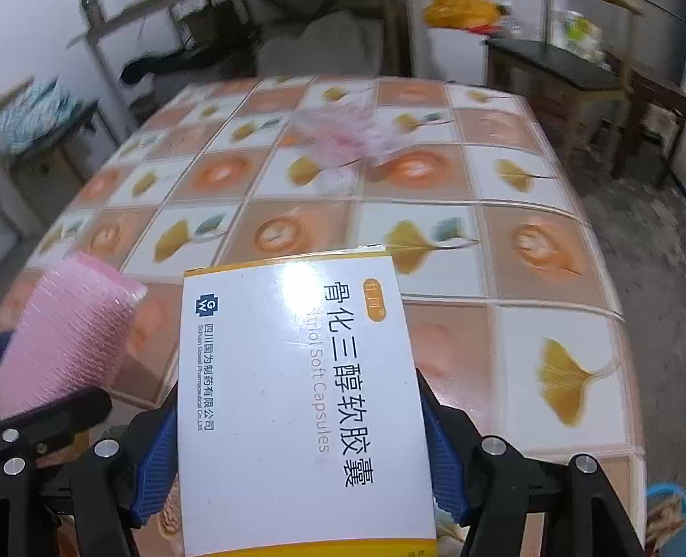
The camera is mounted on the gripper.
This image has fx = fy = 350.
- Compute the depth of the spot at x=580, y=260 in camera coordinates. Answer in centimeters. Number only.
= 22.3
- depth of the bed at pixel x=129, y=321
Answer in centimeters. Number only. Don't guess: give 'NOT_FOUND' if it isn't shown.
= NOT_FOUND
- What depth would a depth sensor at the camera report for the spot at x=134, y=485, in centimeters? Number only.
= 5.8
